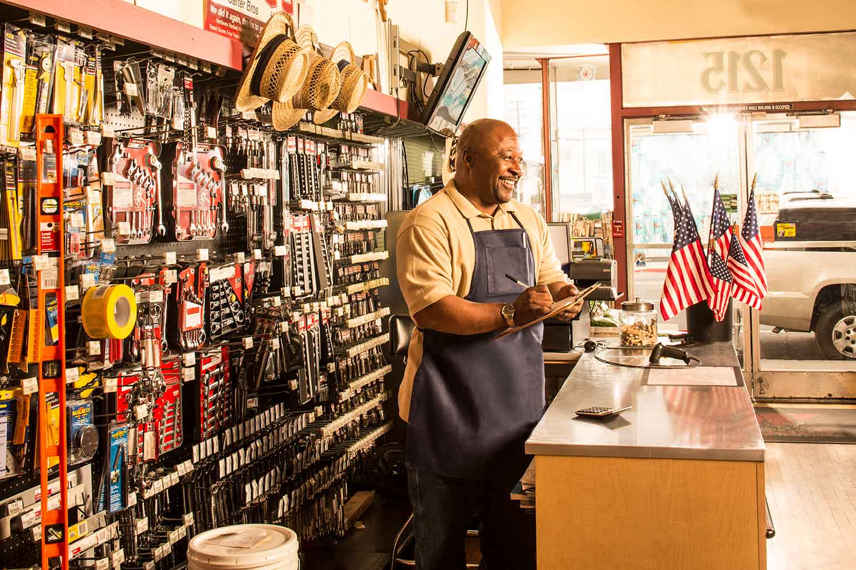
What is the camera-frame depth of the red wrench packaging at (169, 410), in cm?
298.4
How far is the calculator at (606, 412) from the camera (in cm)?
269.3
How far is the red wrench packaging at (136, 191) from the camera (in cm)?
275.6
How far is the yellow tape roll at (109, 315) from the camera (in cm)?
244.1
